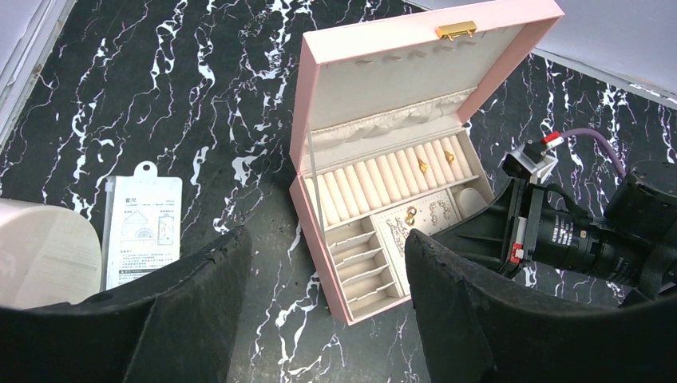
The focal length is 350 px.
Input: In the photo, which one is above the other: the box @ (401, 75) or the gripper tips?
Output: In the photo, the box @ (401, 75) is above the gripper tips.
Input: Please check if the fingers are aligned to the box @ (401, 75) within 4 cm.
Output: no
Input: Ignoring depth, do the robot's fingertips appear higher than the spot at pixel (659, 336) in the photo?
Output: Yes.
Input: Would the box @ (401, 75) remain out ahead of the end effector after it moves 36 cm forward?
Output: no
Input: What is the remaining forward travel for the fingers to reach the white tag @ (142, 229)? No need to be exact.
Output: Looks like 0.14 m.
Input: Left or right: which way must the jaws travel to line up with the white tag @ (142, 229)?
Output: Left, I think.
